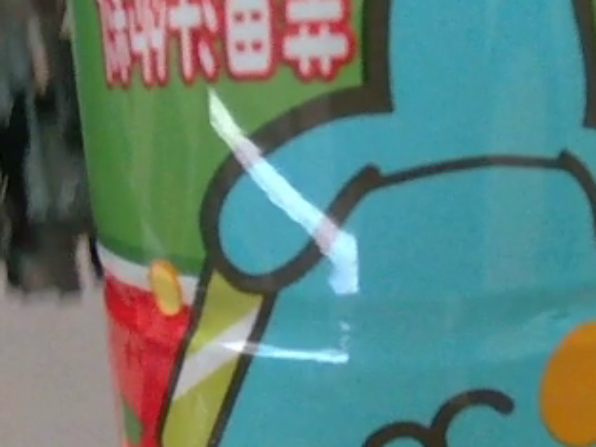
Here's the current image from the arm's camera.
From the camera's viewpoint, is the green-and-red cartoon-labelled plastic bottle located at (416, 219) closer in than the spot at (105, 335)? yes
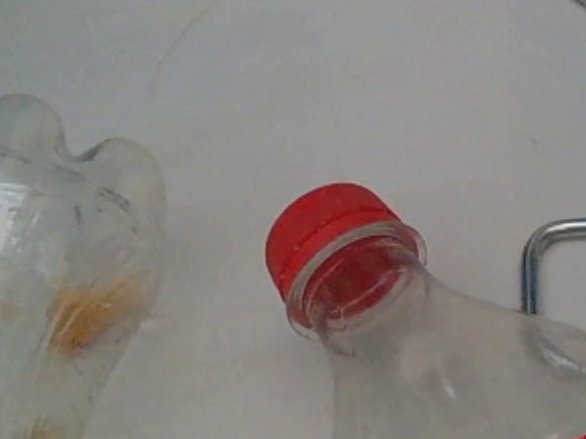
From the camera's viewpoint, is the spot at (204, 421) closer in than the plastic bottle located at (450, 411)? no
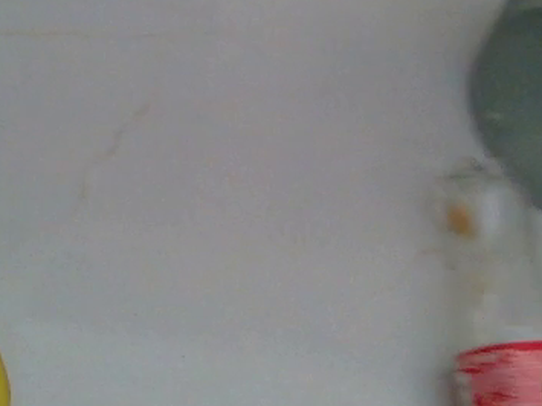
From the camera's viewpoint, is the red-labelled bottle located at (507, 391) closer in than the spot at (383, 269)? yes
